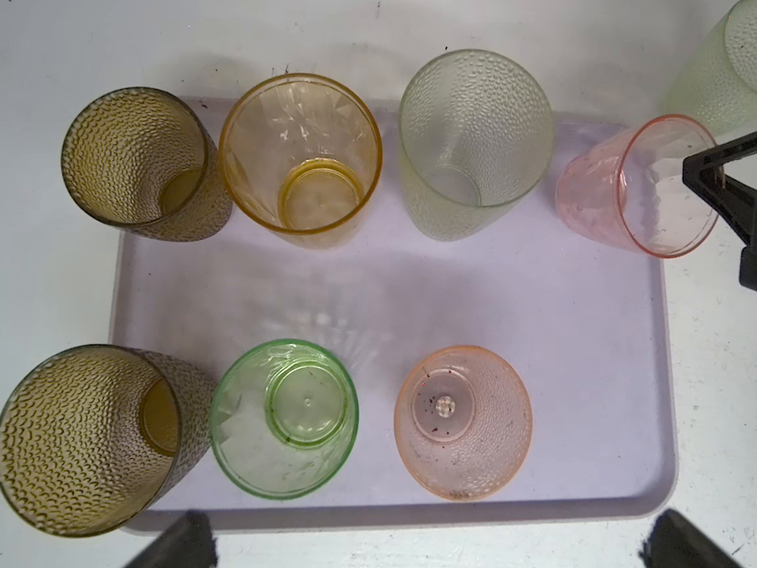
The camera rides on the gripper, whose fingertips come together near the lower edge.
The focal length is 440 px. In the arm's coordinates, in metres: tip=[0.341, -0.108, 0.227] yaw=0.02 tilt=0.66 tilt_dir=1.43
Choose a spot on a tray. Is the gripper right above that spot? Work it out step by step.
Tray: pixel (584, 339)
Spot straight below the gripper: (385, 420)
Offset right in the image ≈ 0.145 m
Offset up in the image ≈ 0.052 m
Image right, in the arm's axes = (cos(yaw), sin(yaw)) = (cos(0.02), sin(0.02)) = (1.000, 0.020)
Image up, in the arm's axes = (-sin(yaw), cos(yaw)) = (-0.020, 1.000)
Move = offset right * image right + offset up * image up = 0.145 * (1.000, 0.020) + 0.052 * (-0.020, 1.000) = (0.144, 0.055) m
Goal = tip + move = (0.341, -0.108) + (0.144, 0.055) = (0.485, -0.053) m
Distance to move = sqrt(0.144^2 + 0.055^2) = 0.154 m
Lined up (within 0.02 m)? 0.154 >= 0.02, so no
